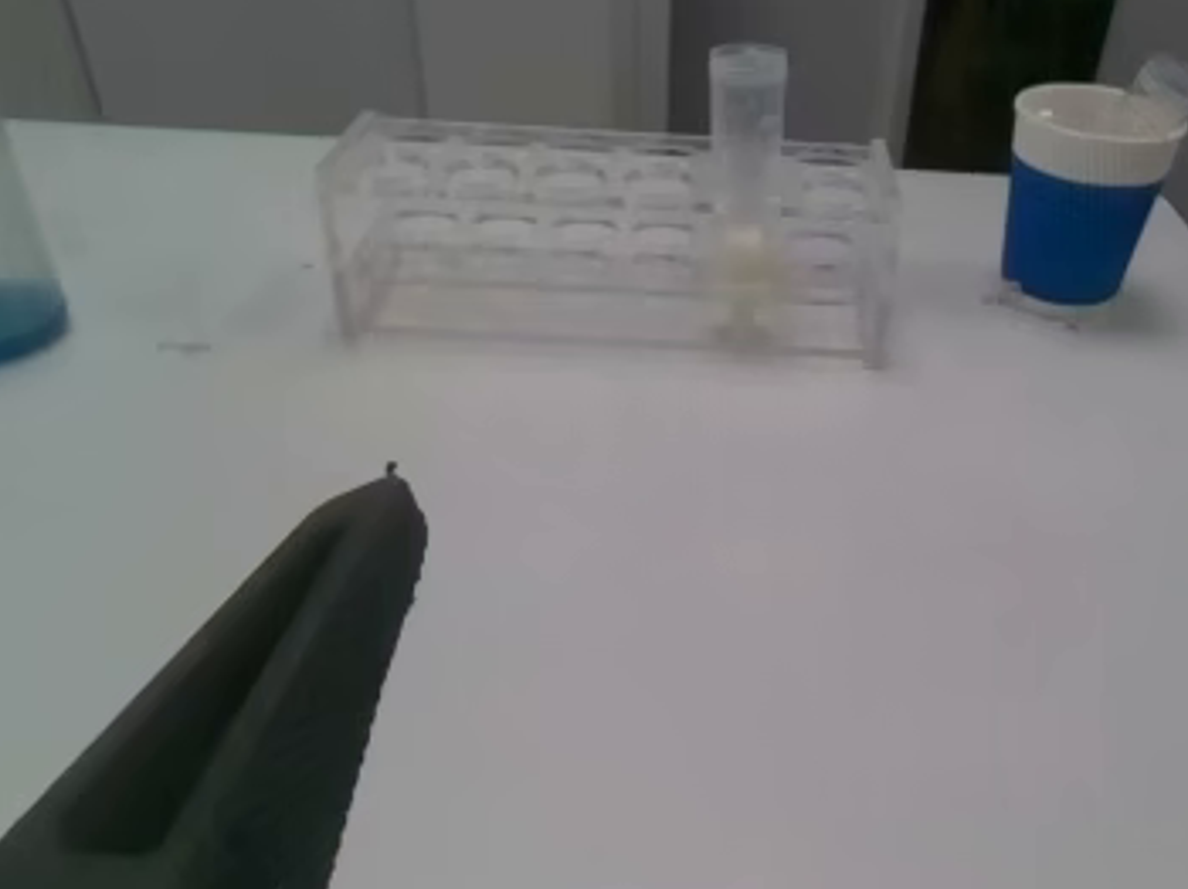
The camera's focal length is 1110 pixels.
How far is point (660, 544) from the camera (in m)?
0.385
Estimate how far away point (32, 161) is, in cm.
61.2
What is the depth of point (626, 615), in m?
0.357
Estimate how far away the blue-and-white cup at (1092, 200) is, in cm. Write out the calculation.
Actual span ≈ 10.0 cm
Endpoints: (1084, 303), (1103, 86)
Span in the image = √((1103 − 1084)² + (303 − 86)²) = 218 px
Depth = focal length × actual span ÷ span in the image = 1110 × 10.0 ÷ 218 = 50.9 cm
